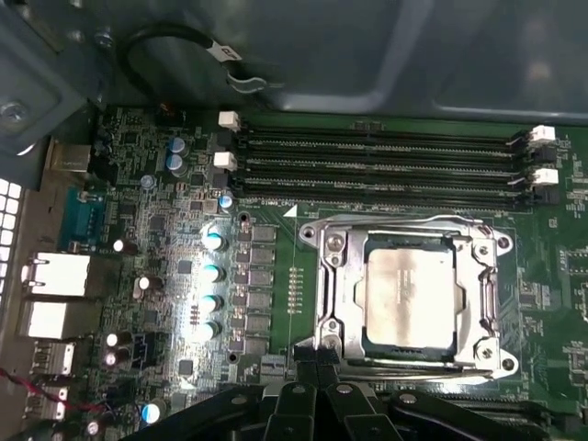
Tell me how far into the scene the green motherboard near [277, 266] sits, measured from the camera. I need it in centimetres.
17.7 cm
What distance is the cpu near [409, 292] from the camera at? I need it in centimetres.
16.6 cm
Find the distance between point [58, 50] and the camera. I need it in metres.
0.122 m
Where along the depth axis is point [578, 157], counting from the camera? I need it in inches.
7.3 in
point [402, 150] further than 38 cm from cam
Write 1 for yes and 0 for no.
0
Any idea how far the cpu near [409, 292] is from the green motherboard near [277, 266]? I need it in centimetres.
6.3 cm
